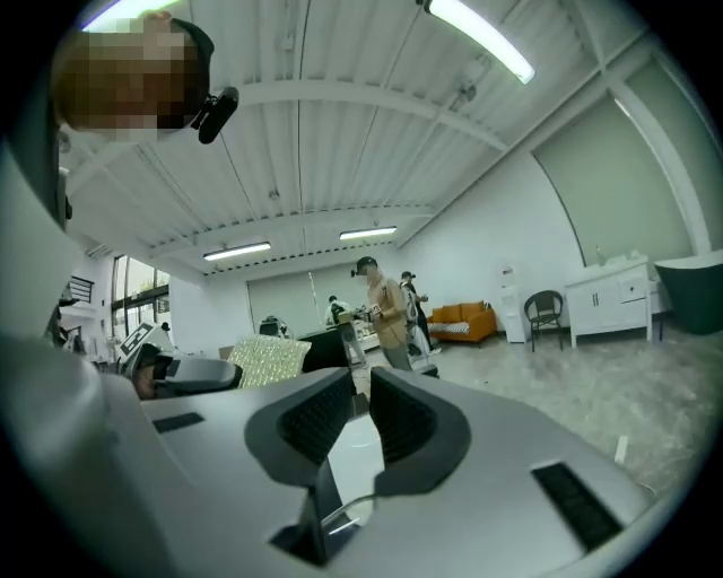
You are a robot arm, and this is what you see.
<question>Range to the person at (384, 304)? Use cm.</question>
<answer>~161.0 cm</answer>
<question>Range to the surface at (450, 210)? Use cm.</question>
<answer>~325.6 cm</answer>
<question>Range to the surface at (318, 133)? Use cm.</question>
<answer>~142.7 cm</answer>
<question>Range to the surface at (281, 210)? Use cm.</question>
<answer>~252.7 cm</answer>
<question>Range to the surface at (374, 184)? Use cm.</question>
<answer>~251.3 cm</answer>
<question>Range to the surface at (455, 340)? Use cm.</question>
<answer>~298.7 cm</answer>
